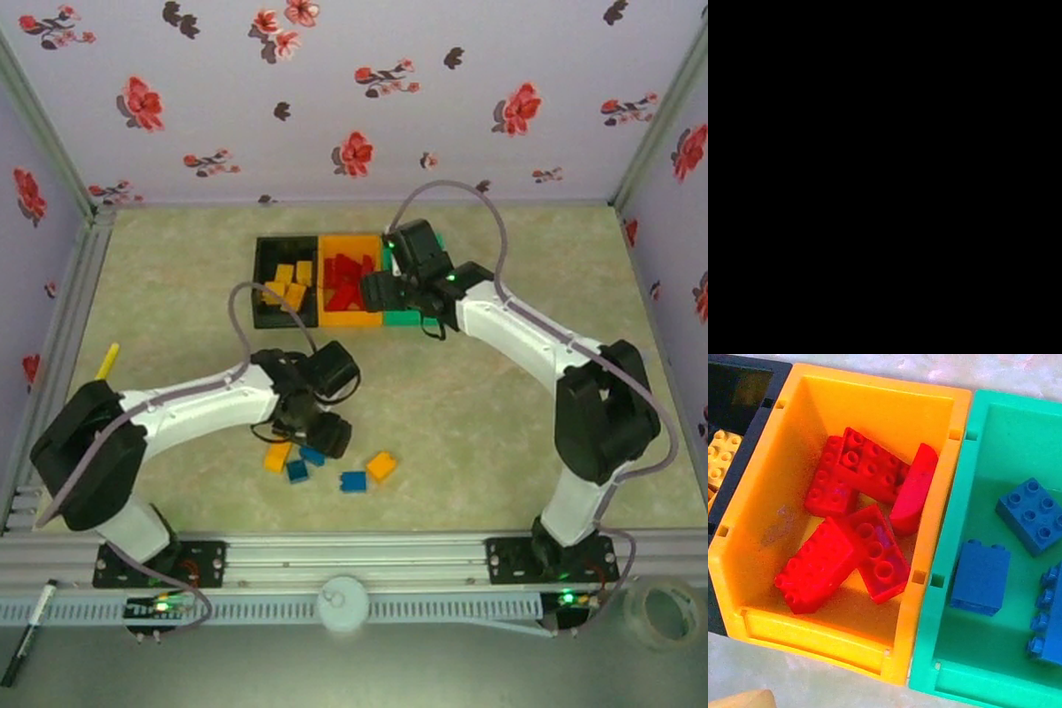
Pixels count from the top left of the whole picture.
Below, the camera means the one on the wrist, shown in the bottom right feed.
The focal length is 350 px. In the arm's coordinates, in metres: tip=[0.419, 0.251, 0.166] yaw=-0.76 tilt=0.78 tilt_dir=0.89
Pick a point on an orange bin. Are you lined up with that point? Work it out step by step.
Orange bin: at (818, 637)
Where the gripper would land if lowered straight down: (934, 694)
Offset right in the picture ≈ -0.069 m
Offset up in the picture ≈ 0.034 m
Picture right, in the arm's axes = (cos(yaw), sin(yaw)) = (cos(-0.76), sin(-0.76)) = (0.725, -0.689)
Picture up, in the arm's axes = (-sin(yaw), cos(yaw)) = (0.689, 0.725)
Move = offset right × picture right + offset up × picture up = -0.069 × (0.725, -0.689) + 0.034 × (0.689, 0.725) = (-0.027, 0.072) m
Target = tip + move = (0.419, 0.251) + (-0.027, 0.072) = (0.392, 0.323) m
Length of the move = √((-0.027)² + 0.072²) = 0.077 m
Lined up (within 0.02 m)? 0.077 ≥ 0.02, so no
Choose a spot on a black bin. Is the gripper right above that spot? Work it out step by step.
Black bin: at (743, 390)
Where the gripper would land if lowered straight down: (934, 694)
Offset right in the picture ≈ -0.130 m
Offset up in the picture ≈ 0.211 m
Picture right, in the arm's axes = (cos(yaw), sin(yaw)) = (cos(-0.76), sin(-0.76)) = (0.725, -0.689)
Picture up, in the arm's axes = (-sin(yaw), cos(yaw)) = (0.689, 0.725)
Move = offset right × picture right + offset up × picture up = -0.130 × (0.725, -0.689) + 0.211 × (0.689, 0.725) = (0.051, 0.243) m
Target = tip + move = (0.419, 0.251) + (0.051, 0.243) = (0.470, 0.494) m
Length of the move = √(0.051² + 0.243²) = 0.248 m
Lined up (within 0.02 m)? 0.248 ≥ 0.02, so no
